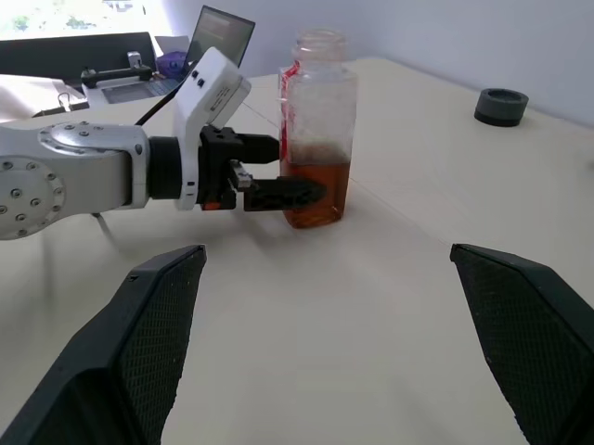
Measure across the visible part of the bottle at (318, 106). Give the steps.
Actual span ≈ 15.7 cm
Endpoints: (316, 227), (320, 30)
Span in the image = √((320 − 316)² + (227 − 30)²) = 197 px
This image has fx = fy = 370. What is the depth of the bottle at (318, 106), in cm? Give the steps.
Distance = focal length × actual span ÷ span in the image = 370 × 15.7 ÷ 197 = 29.5 cm
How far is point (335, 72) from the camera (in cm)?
25.8
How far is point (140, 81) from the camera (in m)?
0.98
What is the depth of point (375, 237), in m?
0.32
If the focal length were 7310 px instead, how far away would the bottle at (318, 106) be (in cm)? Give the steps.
Distance = focal length × actual span ÷ span in the image = 7310 × 15.7 ÷ 197 = 582.6 cm
